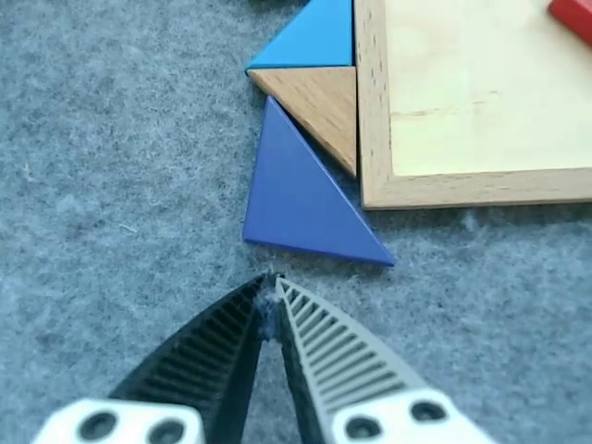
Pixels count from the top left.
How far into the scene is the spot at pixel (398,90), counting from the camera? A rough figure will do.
13 centimeters
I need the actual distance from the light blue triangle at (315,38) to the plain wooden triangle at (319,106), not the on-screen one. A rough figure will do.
2 centimeters
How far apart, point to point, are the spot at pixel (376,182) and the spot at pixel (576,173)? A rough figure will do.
6 centimeters
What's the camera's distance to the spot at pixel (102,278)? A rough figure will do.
14 centimeters
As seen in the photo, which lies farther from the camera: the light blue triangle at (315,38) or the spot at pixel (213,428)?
the light blue triangle at (315,38)
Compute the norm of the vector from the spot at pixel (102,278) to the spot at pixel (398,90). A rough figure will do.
11 centimeters
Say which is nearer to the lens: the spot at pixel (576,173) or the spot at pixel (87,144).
the spot at pixel (576,173)
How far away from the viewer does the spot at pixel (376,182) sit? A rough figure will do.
12 centimeters
